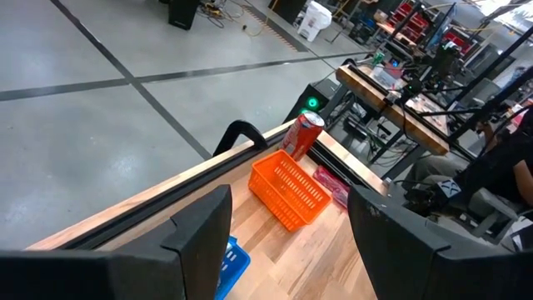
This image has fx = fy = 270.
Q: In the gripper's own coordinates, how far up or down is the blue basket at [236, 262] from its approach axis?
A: down: 0.214 meters
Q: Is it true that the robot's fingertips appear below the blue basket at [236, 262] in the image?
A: no
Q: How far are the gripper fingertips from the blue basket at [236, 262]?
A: roughly 0.297 meters
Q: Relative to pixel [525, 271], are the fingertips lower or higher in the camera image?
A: higher
